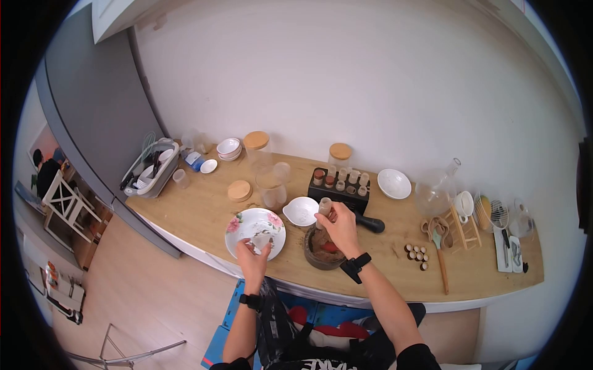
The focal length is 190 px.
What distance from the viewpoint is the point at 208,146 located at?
0.879m

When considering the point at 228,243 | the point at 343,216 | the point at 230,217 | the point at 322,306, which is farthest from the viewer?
the point at 322,306

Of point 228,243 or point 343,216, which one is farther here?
point 228,243

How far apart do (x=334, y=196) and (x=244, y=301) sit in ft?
1.408

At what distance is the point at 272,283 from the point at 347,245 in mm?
374

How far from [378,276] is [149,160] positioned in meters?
1.160

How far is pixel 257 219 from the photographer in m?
0.632

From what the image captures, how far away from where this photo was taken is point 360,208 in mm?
632

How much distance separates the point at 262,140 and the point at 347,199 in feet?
1.253

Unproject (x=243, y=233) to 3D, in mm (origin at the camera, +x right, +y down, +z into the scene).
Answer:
(-203, 162, 618)

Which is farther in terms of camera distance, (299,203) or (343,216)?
(299,203)

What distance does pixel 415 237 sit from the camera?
1.943 ft

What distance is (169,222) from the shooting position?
627 millimetres

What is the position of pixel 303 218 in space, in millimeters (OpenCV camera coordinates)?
(1, 113, 662)

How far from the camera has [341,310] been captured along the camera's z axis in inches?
36.62

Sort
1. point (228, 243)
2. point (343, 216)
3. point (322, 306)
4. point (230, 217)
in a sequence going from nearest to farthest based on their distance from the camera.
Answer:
point (343, 216)
point (228, 243)
point (230, 217)
point (322, 306)

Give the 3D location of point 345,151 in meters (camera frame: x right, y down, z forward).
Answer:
(0.160, -0.129, 0.689)

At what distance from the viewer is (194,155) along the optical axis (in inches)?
31.75

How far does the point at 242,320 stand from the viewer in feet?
1.101

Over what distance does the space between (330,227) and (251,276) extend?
22.1cm

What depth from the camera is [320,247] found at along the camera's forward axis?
0.544 metres

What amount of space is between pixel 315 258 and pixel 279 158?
49.7 cm
